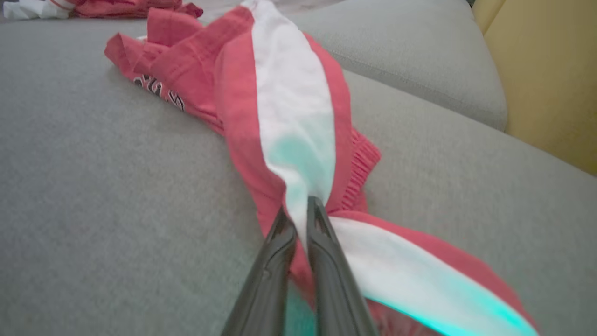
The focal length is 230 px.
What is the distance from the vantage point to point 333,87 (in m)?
0.104

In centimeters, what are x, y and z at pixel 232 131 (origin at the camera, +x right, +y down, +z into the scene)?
(-3.1, -2.6, 10.7)

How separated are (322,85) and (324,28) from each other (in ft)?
1.653

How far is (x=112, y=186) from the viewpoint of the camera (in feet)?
0.443

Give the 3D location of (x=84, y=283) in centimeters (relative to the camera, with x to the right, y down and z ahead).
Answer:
(-10.2, 4.6, 10.5)

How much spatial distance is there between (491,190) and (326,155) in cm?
16.5

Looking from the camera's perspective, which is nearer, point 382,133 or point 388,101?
point 382,133

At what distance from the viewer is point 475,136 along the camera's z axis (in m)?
0.240

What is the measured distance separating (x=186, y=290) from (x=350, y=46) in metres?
0.526

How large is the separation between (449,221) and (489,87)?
48.3 centimetres

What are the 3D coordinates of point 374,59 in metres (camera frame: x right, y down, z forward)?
(0.152, -0.258, 0.459)

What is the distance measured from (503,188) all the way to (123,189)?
0.903 feet

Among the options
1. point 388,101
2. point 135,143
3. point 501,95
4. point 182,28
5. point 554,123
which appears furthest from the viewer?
point 501,95

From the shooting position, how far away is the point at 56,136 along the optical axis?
0.154 metres

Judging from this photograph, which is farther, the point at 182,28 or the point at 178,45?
the point at 182,28

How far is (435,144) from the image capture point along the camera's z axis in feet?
0.683

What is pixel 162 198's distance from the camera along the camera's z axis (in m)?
0.134

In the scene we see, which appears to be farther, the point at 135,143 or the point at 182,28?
the point at 182,28

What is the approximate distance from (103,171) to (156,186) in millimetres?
38

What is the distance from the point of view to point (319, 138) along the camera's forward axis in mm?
94

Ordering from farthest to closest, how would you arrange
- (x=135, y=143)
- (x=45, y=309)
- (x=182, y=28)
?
(x=182, y=28) → (x=135, y=143) → (x=45, y=309)

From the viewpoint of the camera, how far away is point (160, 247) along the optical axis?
118mm

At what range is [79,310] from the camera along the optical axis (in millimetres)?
99
